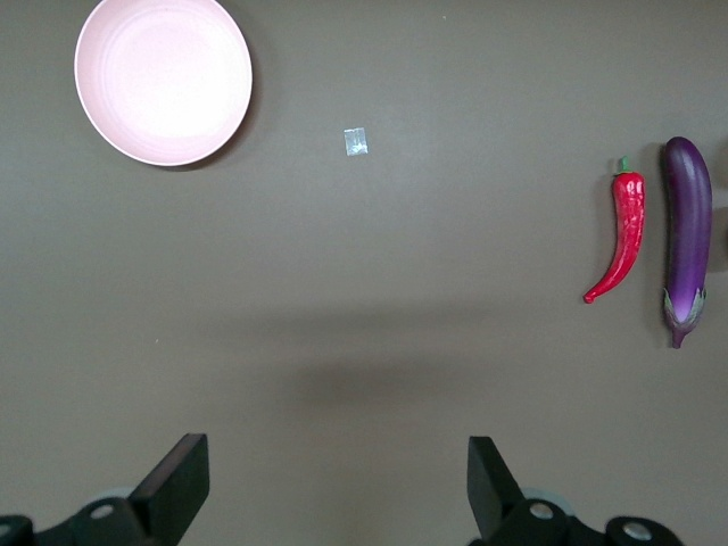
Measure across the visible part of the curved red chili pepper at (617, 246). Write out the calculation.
Physical size ≈ 14.0 cm
Edge pixels: (606, 291), (637, 173)
Apparent size = sqrt((637 - 606)^2 + (291 - 173)^2) = 122 px
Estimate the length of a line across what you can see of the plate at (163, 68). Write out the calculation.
Physical size ≈ 19.6 cm
Edge pixels: (76, 83), (251, 83)
Apparent size = 251 - 76 = 175 px
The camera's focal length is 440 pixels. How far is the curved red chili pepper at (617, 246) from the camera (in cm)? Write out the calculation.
Depth = focal length * physical size / apparent size = 440 * 14.0 / 122 = 50.5 cm
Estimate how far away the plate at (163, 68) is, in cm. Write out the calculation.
Depth = focal length * physical size / apparent size = 440 * 19.6 / 175 = 49.3 cm
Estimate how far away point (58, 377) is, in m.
0.56
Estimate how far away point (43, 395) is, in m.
0.57
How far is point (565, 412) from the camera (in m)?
0.56
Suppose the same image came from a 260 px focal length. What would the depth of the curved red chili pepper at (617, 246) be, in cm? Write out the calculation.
Depth = focal length * physical size / apparent size = 260 * 14.0 / 122 = 29.8 cm
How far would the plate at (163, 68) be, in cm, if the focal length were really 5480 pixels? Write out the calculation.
Depth = focal length * physical size / apparent size = 5480 * 19.6 / 175 = 613.8 cm
